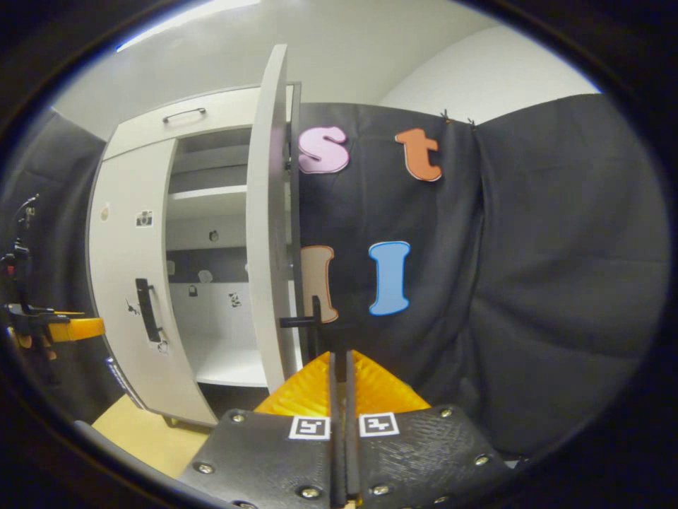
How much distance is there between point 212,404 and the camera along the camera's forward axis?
1.400ft

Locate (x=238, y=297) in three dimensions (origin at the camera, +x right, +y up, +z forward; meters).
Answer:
(-0.309, -0.150, 0.639)

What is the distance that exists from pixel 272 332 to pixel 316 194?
672mm

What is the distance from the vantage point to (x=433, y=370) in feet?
2.848

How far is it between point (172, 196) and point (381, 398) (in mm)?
526

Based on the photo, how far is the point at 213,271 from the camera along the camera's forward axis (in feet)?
2.041

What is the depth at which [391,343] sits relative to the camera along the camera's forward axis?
83.0cm

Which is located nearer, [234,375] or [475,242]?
[234,375]

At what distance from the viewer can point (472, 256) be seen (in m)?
0.746

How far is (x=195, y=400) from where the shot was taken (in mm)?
372

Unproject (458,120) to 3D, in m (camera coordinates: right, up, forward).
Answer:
(0.525, 0.667, 0.721)

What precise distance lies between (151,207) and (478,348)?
1.123 m

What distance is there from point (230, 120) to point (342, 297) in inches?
27.54

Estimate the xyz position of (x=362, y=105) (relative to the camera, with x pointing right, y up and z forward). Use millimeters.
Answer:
(95, 653, 697)

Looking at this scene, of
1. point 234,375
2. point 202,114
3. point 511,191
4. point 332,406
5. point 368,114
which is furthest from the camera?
point 368,114

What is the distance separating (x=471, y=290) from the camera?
0.768 meters

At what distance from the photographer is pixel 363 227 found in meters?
0.754

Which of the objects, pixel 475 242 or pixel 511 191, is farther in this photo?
pixel 475 242

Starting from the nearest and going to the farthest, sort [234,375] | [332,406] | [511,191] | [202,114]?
1. [332,406]
2. [202,114]
3. [234,375]
4. [511,191]

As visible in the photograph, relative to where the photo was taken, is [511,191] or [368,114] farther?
[368,114]

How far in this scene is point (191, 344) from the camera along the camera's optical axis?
21.76 inches

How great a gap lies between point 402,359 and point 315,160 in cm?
94.6

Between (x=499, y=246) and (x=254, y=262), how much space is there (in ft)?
2.591
